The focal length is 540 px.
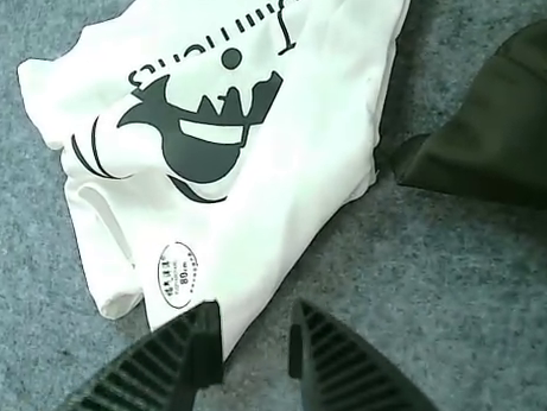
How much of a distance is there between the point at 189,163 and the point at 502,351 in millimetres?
158

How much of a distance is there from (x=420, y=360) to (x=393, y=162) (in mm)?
89

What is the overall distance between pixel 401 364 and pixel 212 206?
11.0cm

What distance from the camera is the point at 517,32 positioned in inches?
9.11

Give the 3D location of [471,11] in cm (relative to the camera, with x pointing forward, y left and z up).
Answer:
(24.9, -8.8, 8.6)

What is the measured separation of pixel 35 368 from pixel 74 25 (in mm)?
201

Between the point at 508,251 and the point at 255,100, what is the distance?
128 millimetres

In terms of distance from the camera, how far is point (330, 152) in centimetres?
23.0

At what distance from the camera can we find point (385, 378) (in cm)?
10.0

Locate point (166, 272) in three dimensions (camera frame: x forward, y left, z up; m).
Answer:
(0.249, 0.050, -0.031)

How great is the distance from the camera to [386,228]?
249mm

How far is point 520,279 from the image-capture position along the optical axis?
233mm

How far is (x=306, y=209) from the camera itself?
0.229 metres

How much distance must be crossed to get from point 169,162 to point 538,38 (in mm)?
160

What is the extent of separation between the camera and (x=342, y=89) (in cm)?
23.5

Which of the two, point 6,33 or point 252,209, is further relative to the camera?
point 6,33

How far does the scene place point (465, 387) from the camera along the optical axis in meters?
0.235

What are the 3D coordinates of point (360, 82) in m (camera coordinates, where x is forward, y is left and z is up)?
(0.233, -0.036, 0.052)

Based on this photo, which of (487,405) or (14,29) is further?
(14,29)

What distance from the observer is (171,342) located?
113 millimetres
